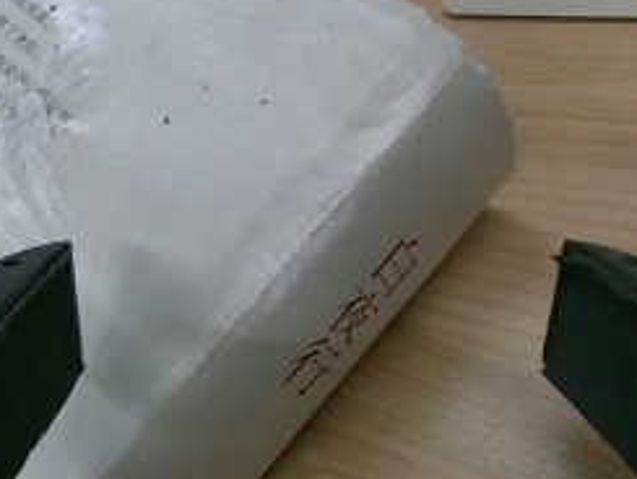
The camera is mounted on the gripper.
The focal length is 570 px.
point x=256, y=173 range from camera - 4.0 inches
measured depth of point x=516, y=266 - 5.7 inches
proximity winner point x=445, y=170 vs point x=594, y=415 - point x=594, y=415
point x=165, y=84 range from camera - 4.5 inches
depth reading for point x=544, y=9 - 7.4 inches
